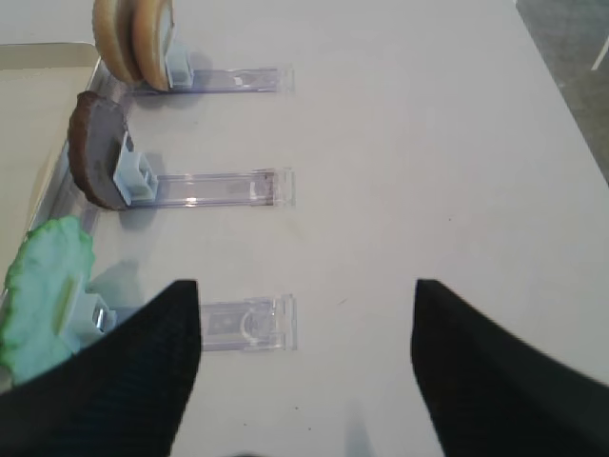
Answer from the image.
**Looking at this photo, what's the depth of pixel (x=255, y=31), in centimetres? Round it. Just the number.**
52

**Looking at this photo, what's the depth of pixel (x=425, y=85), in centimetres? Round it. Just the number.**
47

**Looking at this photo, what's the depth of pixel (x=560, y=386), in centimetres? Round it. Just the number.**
7

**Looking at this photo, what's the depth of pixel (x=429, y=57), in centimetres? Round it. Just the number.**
50

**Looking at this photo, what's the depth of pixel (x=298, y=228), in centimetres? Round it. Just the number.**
36

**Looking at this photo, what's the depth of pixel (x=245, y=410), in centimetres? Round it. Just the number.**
28

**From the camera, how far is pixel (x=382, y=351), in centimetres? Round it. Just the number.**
30

